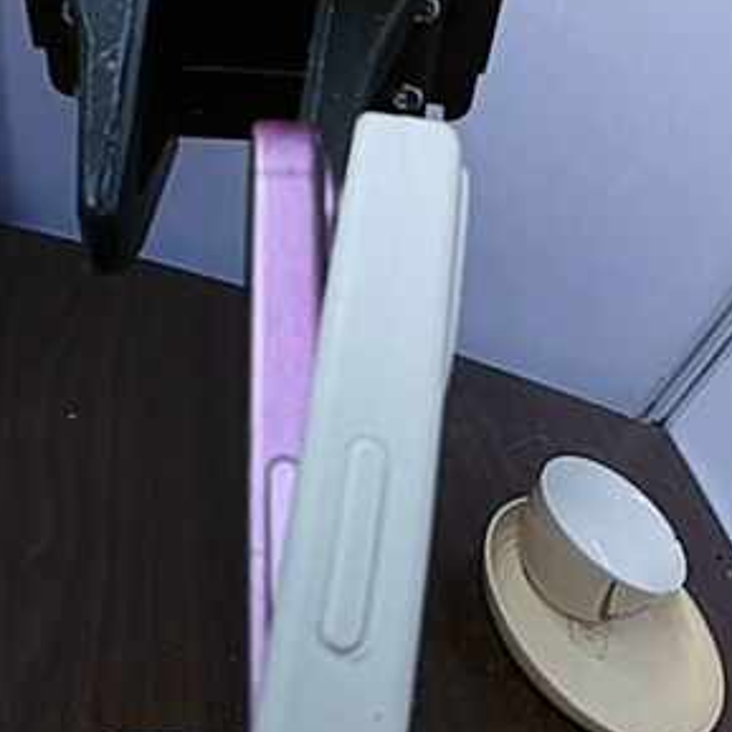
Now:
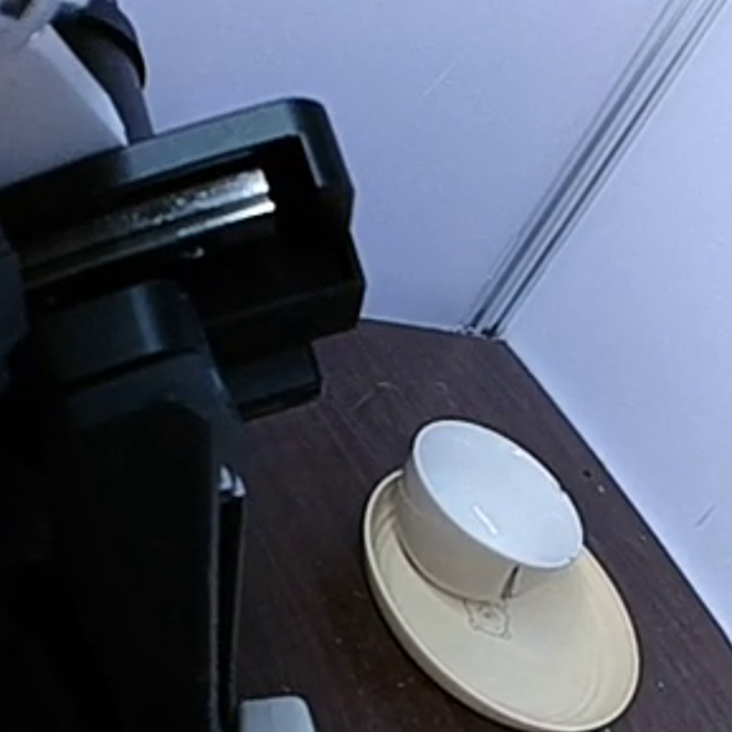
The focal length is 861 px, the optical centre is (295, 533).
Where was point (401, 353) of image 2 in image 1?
[566, 418]
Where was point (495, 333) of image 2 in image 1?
[663, 425]
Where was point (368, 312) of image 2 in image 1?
[545, 380]
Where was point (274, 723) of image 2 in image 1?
moved
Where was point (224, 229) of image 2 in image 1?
moved
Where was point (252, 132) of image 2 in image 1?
moved
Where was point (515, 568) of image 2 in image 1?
[612, 583]
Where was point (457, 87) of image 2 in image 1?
[644, 183]
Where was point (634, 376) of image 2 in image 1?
out of view
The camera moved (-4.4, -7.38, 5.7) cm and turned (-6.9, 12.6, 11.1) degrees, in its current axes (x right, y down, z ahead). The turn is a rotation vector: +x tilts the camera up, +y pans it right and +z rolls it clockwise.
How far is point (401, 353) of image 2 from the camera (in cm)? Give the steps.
Same point in image 1: (566, 418)
Lens distortion: too large to triangulate
Depth by eye ≈ 70.3 cm
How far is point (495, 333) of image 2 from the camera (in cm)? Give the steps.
Same point in image 1: (663, 425)
Lens distortion: too large to triangulate
Depth by eye ≈ 86.6 cm
